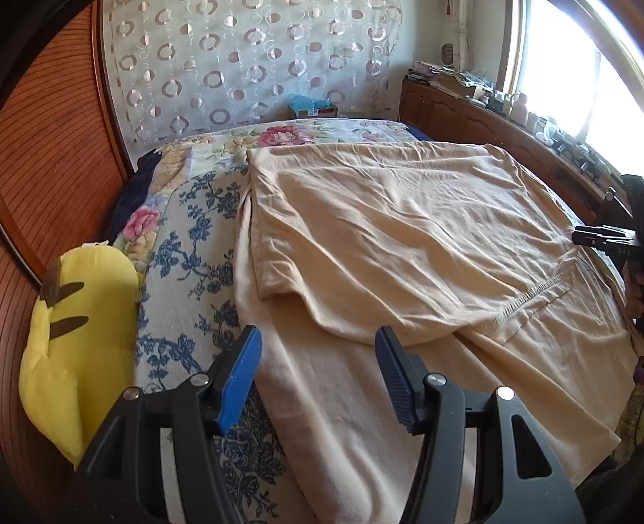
Which has the larger depth value, the point at [475, 117] or the folded cream garment at [382, 250]?
Answer:
the point at [475, 117]
How far are the curtain at [242, 65] and the point at [475, 117] from each other (cm)?
Answer:
164.2 cm
Could you estimate how far the bed at [189, 258] is from the camera (cm)?
Answer:
18.9 cm
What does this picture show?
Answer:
A cream cloth is spread and partly folded over a bed with floral bedding, with black gripper jaws in front, a yellow plush toy on the left and a wooden cabinet with items on top by a bright window.
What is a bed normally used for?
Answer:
A bed is normally used for sleeping or resting.
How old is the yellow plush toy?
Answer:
The photo can't show how old the plush toy is.
